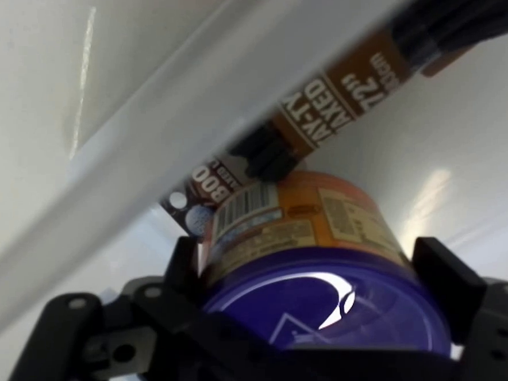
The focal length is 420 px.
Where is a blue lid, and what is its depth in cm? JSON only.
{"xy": [321, 267], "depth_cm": 12.0}
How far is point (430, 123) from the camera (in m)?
0.180
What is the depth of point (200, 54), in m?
0.176
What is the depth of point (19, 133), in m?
0.204
